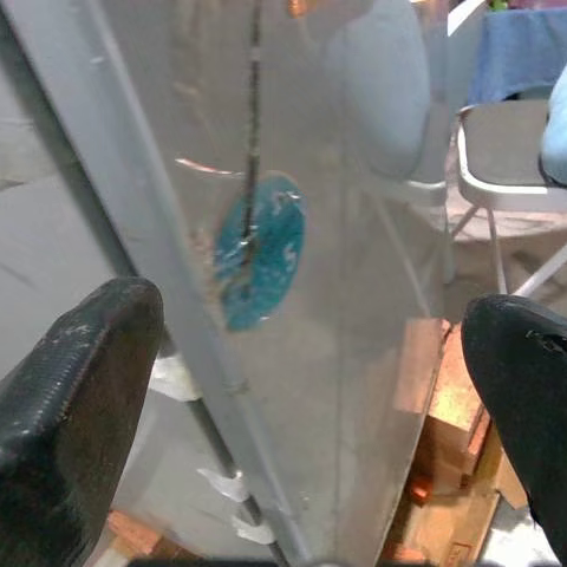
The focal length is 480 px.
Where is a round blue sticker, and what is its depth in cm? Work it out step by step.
Pixel: (256, 282)
Endpoints: (245, 329), (271, 174)
Span in pixels = √((271 − 245)² + (329 − 174)²) = 157 px
True span ≈ 7.2 cm
Distance = focal length × true span / span in pixels = 480 × 7.2 / 157 = 22.0 cm
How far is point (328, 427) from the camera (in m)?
0.358
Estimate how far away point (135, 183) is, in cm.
16.3
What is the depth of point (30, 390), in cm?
6.2
